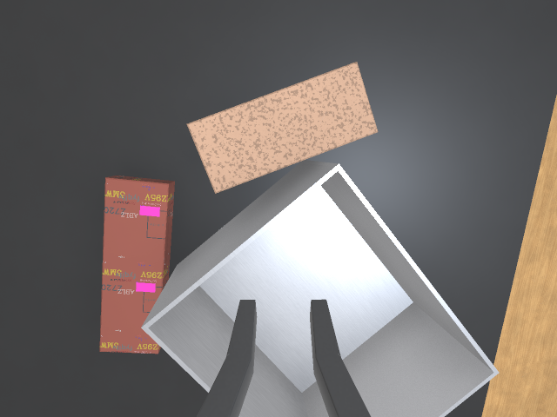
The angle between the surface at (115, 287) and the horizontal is 0°.
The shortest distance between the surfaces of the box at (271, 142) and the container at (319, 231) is 6 millimetres.
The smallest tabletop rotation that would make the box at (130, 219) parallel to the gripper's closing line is 83°.
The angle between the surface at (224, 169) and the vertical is 90°.
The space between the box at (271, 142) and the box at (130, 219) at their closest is 32 millimetres.
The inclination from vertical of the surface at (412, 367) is 0°.
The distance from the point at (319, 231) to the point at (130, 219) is 139 millimetres.
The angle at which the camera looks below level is 79°.
